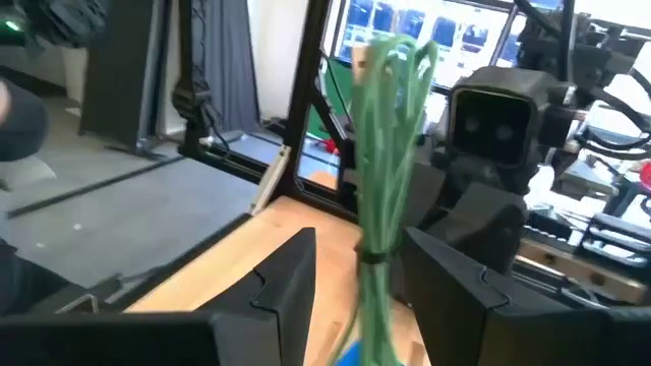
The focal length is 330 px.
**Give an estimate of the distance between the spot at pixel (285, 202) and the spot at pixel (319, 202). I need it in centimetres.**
Straight line: 7.2 centimetres.

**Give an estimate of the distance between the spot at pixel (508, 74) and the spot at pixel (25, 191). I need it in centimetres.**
Straight line: 259.1 centimetres.

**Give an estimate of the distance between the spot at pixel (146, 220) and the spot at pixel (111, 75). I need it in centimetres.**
Straight line: 145.7 centimetres.

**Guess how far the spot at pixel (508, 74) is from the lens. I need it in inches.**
Roughly 7.4 inches.

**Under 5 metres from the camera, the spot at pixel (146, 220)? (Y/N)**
Y.

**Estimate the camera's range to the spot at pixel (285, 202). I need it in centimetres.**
Depth: 68.9 centimetres.

